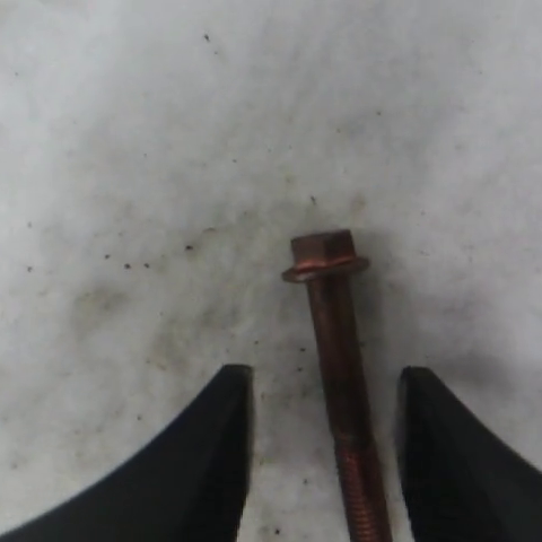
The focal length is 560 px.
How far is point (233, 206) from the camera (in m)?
0.136
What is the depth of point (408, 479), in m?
0.106
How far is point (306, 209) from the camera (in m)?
0.135
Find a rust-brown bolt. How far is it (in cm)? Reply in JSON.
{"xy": [325, 256], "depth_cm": 11.9}
